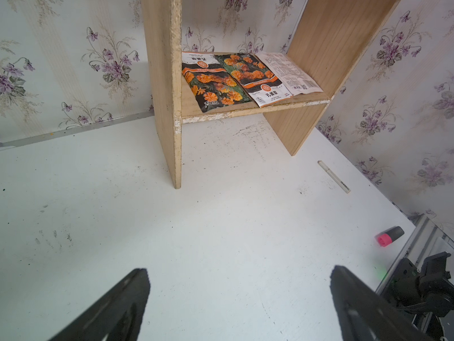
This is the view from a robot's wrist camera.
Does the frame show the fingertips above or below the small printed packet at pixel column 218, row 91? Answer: below
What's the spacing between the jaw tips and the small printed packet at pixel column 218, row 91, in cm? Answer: 33.1
